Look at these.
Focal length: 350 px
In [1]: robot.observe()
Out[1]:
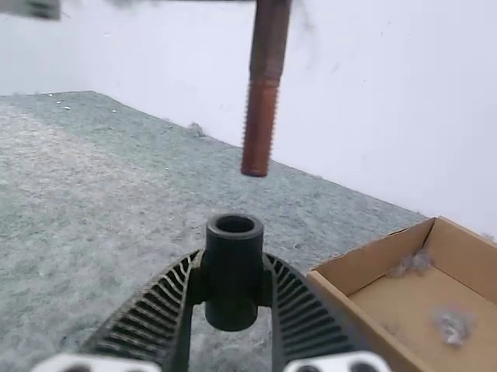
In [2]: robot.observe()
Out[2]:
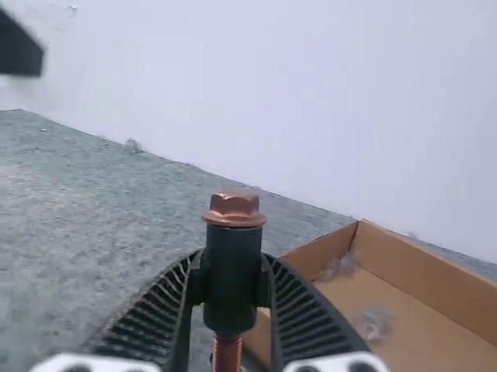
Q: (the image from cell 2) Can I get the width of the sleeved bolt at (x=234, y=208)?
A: approx. 0.011 m
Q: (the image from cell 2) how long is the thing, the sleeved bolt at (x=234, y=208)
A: approx. 0.017 m
